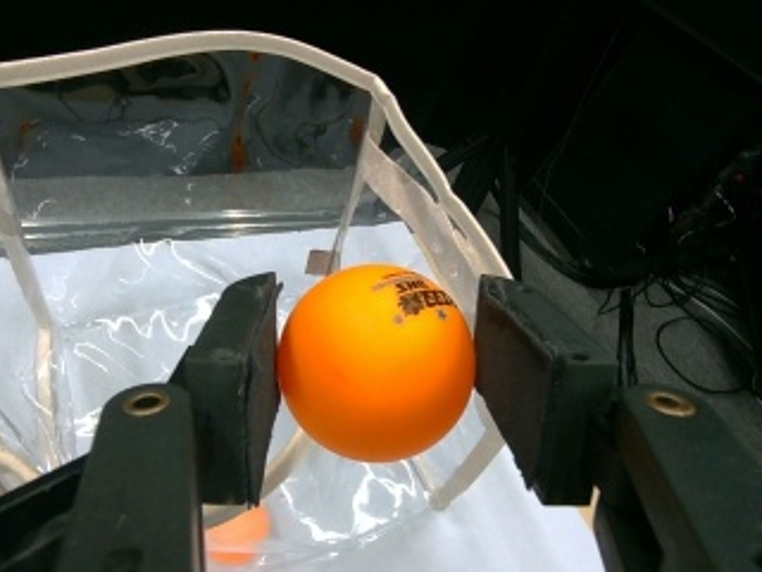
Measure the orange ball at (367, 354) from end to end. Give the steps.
Physical span ≈ 3.3 cm
Edge pixels: (307, 293), (446, 433)
Span in pixels = √((446 - 307)² + (433 - 293)²) = 197 px
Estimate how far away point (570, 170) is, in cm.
144.3
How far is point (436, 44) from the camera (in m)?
1.322
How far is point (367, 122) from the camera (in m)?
0.317
